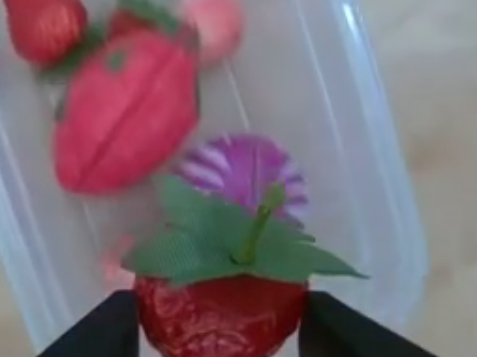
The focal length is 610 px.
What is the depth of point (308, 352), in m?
0.099
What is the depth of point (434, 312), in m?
0.276
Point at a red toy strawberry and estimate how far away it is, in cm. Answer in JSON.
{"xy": [216, 322], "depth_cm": 10.0}
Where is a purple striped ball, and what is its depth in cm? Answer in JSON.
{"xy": [241, 170], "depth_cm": 22.4}
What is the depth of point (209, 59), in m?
0.238
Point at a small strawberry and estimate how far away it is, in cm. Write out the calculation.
Position in the image: (42, 15)
Opposite edges: (8, 23), (84, 10)
Apparent size = sqrt((84 - 8)**2 + (23 - 10)**2) = 77 px
True size ~ 3.0 cm
Depth = focal length * true size / apparent size = 610 * 3.0 / 77 = 23.8 cm
